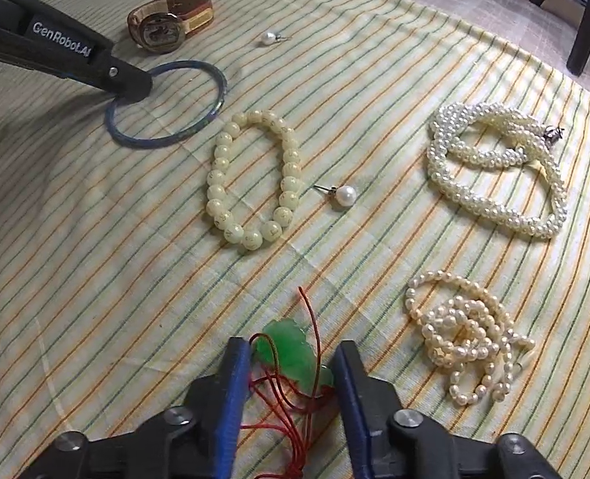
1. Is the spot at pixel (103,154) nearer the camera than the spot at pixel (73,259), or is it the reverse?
the spot at pixel (73,259)
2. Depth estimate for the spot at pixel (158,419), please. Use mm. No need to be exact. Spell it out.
seventy-two millimetres
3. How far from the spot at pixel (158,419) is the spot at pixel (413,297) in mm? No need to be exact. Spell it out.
ninety-six millimetres
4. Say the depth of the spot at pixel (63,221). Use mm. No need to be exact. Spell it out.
one hundred fifty-one millimetres
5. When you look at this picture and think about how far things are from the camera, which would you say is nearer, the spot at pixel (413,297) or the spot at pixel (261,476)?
the spot at pixel (261,476)
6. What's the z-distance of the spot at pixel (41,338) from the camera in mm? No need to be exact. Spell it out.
one hundred twenty-six millimetres
